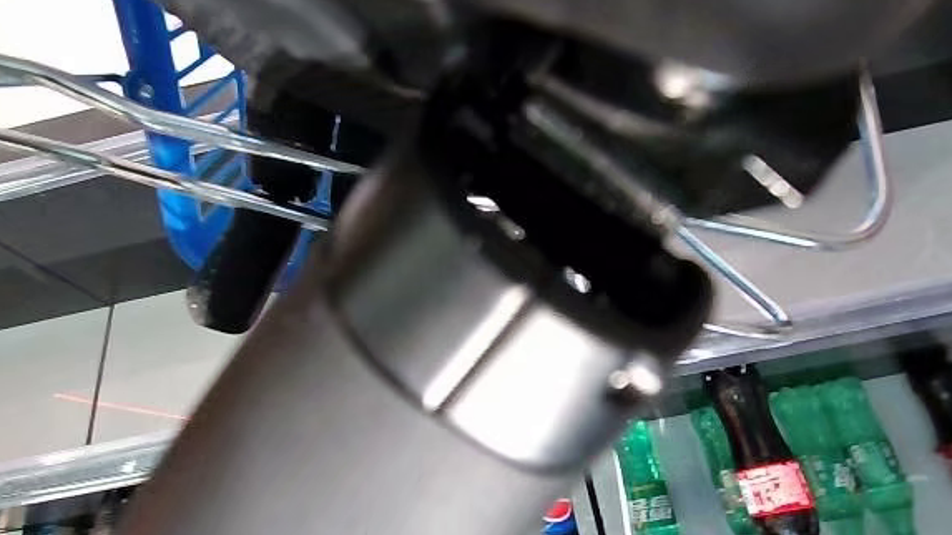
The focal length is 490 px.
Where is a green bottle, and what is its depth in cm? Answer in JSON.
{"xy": [652, 515], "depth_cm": 64.1}
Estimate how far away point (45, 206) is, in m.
0.685
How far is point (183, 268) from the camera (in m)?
0.855
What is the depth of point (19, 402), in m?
0.874
